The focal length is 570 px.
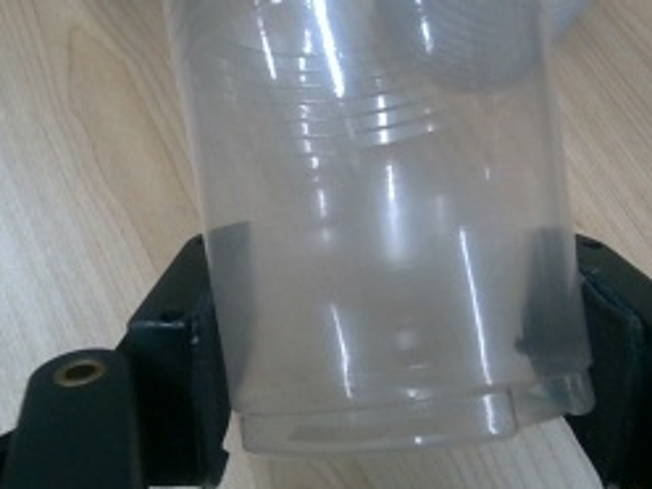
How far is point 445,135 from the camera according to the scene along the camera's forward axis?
0.240ft

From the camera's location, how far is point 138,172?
187 millimetres

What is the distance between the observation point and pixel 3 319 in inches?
6.63

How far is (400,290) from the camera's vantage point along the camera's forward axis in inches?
2.87

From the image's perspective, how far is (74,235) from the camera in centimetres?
17.8

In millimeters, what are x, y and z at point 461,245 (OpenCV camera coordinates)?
(17, 0, 73)

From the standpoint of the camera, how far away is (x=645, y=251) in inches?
7.96

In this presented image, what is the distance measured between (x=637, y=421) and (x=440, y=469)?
10.6 cm

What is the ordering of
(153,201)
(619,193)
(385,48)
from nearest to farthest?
(385,48)
(153,201)
(619,193)

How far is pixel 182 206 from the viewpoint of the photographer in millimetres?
186

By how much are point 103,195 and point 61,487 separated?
0.145m

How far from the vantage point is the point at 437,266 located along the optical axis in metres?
0.073

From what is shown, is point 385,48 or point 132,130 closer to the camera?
point 385,48

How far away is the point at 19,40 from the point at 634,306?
0.207 metres

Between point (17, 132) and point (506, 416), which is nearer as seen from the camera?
point (506, 416)

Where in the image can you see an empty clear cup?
(395, 216)

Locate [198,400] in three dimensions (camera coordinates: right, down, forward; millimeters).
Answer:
(-17, 20, 74)

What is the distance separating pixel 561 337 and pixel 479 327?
0.045 ft
